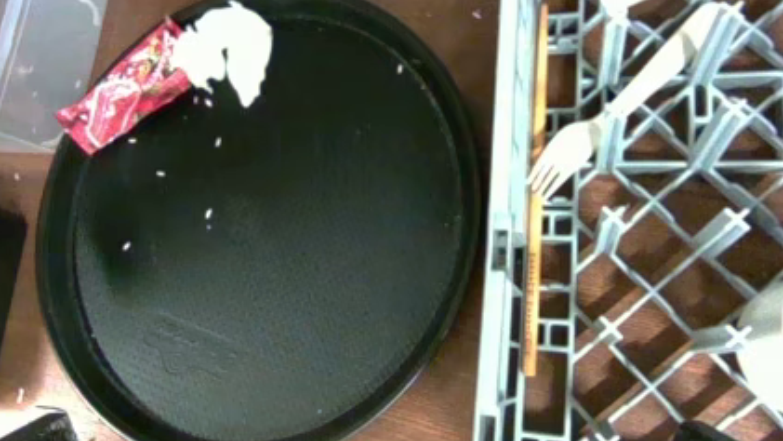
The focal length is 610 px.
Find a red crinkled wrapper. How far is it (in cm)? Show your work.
Location: (140, 84)
Edge pixels: (76, 140), (168, 62)
Apparent size = √((168 − 76)² + (140 − 62)²) = 121 px
True size ≈ 9.9 cm
Distance = focal length × true size / apparent size = 610 × 9.9 / 121 = 49.9 cm
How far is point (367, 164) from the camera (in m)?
0.44
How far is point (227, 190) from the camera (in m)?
0.47
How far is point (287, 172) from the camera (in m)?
0.46
